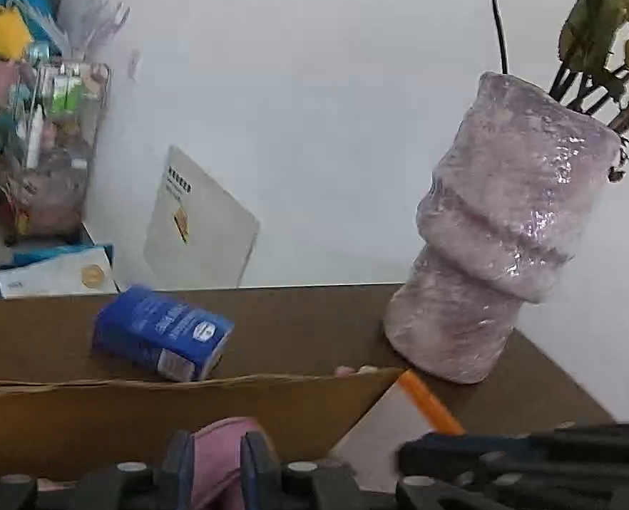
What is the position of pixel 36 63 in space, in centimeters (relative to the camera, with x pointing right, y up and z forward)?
(-93.6, 70.4, 160.0)

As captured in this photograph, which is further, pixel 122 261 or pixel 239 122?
pixel 122 261

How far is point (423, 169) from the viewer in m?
0.749

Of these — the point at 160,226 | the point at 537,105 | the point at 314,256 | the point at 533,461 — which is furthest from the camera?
the point at 160,226

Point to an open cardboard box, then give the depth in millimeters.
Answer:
(53, 406), 176 millimeters

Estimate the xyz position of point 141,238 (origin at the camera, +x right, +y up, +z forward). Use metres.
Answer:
(-0.465, 0.050, 1.394)

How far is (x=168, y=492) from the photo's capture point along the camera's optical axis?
0.304ft

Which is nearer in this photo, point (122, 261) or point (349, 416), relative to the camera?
point (349, 416)

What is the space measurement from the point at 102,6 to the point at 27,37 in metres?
0.362

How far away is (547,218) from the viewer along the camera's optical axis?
360mm

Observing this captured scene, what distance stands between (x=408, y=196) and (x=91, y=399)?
642 mm

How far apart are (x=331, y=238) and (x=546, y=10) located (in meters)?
0.498

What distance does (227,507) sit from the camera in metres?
0.167

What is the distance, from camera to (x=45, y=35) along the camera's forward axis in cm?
174.7

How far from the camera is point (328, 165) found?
890 millimetres

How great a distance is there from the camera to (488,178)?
1.216ft

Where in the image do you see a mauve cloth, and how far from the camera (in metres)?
(224, 506), 0.167 metres

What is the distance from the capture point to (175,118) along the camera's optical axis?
1.284 metres

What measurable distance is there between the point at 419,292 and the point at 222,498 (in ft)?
0.958
